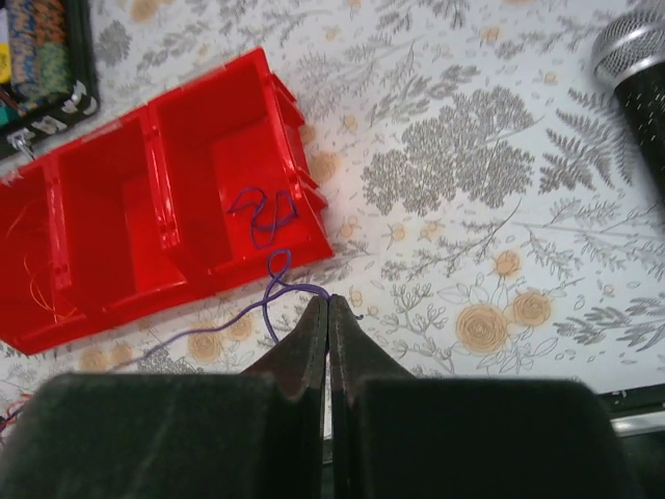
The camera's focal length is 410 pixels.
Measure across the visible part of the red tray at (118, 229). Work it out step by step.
Actual span: about 17.6 cm
Edge pixels: (116, 122), (176, 305)
Apparent span = sqrt((176 - 116)^2 + (305 - 122)^2) = 193 px
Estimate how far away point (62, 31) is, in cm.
48.2
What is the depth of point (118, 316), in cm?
39.4
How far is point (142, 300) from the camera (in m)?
0.383
